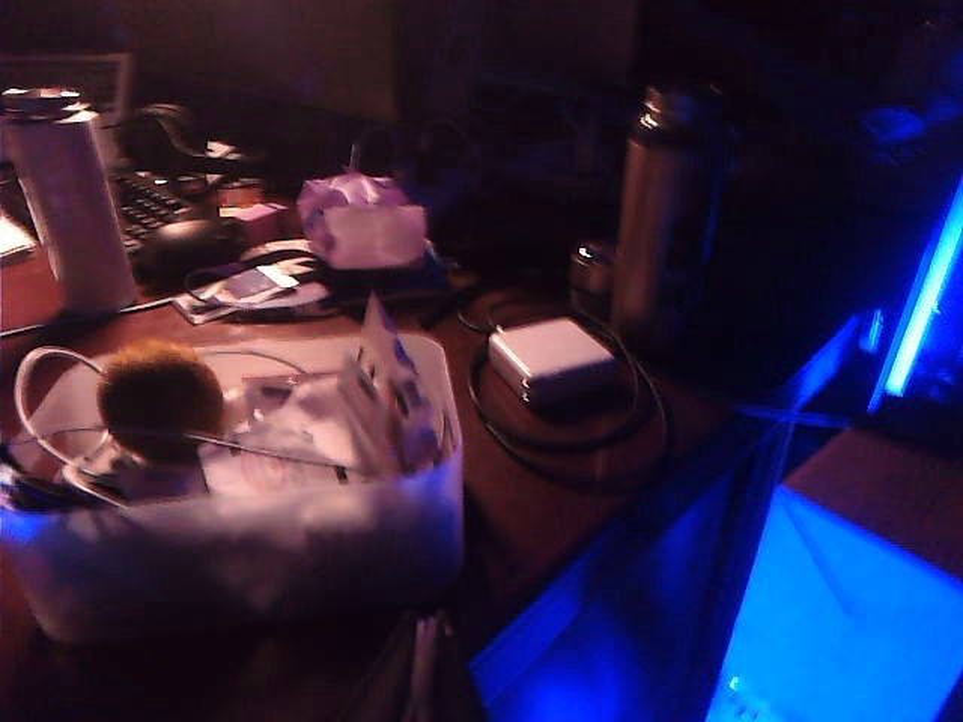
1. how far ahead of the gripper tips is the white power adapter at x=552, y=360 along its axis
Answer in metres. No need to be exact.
Approx. 0.39 metres
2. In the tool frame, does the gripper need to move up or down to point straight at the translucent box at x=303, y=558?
Down
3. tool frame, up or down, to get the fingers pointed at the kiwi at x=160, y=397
Down
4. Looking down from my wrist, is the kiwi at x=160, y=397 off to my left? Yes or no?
Yes
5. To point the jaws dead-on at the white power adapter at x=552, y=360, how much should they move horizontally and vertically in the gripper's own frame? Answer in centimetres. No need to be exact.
5 centimetres to the right / 20 centimetres down
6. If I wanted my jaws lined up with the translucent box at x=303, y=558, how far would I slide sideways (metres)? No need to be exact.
0.09 metres to the left
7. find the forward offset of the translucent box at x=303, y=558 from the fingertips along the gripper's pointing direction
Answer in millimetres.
Approx. 170 millimetres
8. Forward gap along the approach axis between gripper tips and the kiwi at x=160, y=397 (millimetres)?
Approx. 224 millimetres
